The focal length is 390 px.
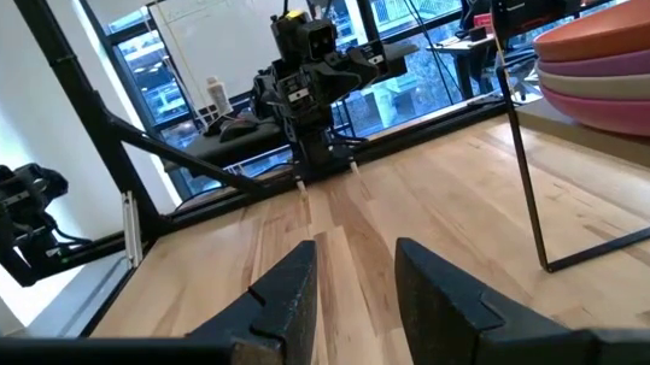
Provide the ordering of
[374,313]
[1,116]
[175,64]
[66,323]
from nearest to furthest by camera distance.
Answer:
[374,313] → [66,323] → [1,116] → [175,64]

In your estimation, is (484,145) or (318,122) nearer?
(484,145)

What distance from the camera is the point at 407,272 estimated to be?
92 mm

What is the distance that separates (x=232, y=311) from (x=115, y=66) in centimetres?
405.9

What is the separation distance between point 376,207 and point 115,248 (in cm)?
55.8

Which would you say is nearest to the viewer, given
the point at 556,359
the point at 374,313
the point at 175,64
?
the point at 556,359

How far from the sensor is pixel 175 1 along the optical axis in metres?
3.15

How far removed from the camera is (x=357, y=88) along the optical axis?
579 mm

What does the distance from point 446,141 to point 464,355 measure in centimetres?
69.8

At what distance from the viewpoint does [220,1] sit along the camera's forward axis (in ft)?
10.30

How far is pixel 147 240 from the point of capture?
2.521 feet

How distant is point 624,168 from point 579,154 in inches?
2.66

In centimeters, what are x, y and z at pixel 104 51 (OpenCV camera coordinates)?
(-196.3, -116.8, 343.6)

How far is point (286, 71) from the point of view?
65.3 cm

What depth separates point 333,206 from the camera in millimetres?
625

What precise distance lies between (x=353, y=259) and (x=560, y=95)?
0.30 m

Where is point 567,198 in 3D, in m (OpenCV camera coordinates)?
(0.267, 0.017, 0.431)

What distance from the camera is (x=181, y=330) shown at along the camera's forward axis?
44.4 centimetres

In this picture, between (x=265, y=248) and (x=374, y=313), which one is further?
(x=265, y=248)

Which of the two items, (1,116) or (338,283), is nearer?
(338,283)

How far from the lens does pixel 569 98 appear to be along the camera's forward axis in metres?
0.20

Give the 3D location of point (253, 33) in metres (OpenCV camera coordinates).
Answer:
(-0.586, -1.229, 3.217)

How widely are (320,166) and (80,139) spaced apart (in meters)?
3.24
